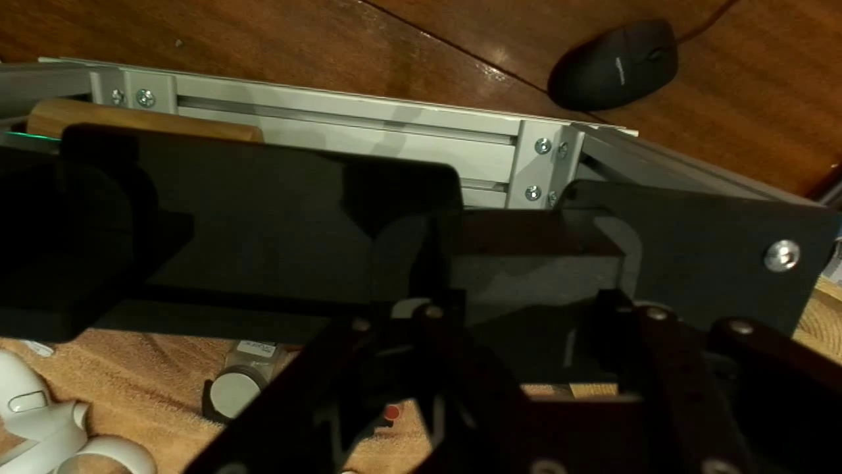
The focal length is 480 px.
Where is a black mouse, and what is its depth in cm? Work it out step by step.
Location: (621, 66)
Opposite edges: (600, 36), (628, 103)
Size in pixels = sqrt((628 - 600)**2 + (103 - 36)**2) = 73 px
Physical size ~ 6.0 cm
Distance from the camera = focal length * physical size / size in pixels = 480 * 6.0 / 73 = 39.5 cm
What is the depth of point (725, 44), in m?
0.42
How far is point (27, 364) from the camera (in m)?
0.47
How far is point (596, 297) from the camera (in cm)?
14.5
